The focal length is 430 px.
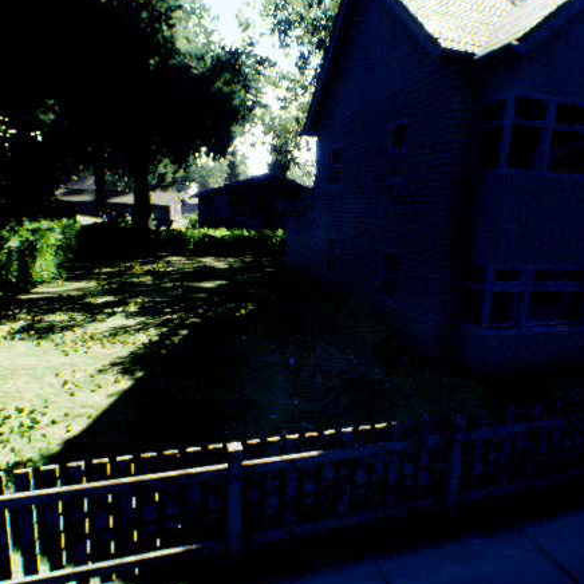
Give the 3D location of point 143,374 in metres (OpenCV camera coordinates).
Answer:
(-3.08, 1.72, 9.25)

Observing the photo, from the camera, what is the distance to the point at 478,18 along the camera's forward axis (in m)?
10.9

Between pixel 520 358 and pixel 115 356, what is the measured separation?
30.8ft

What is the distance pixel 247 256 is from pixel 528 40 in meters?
26.0

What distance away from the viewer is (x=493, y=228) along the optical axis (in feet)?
29.2

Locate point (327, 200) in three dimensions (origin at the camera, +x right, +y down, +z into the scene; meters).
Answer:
(1.50, -3.79, 17.59)

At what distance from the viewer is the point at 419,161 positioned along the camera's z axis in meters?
10.7

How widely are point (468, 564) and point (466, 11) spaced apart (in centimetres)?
1263

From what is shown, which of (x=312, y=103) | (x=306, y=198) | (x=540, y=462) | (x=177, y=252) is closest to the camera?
(x=540, y=462)

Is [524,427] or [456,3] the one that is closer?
[524,427]

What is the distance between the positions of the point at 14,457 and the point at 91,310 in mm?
8916

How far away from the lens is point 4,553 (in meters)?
3.81

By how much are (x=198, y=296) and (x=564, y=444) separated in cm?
1411

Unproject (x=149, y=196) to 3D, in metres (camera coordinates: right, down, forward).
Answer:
(-14.36, -9.78, 44.72)

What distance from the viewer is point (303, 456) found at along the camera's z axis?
431cm

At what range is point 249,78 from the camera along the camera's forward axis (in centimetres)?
3355

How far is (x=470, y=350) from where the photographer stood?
9705 millimetres

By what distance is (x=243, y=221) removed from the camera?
4730 centimetres

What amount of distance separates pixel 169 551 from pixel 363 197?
1196cm

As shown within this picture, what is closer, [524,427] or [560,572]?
[560,572]

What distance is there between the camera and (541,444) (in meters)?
5.19

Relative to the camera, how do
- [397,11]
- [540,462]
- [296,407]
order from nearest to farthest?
1. [540,462]
2. [296,407]
3. [397,11]

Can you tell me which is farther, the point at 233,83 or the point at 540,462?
the point at 233,83
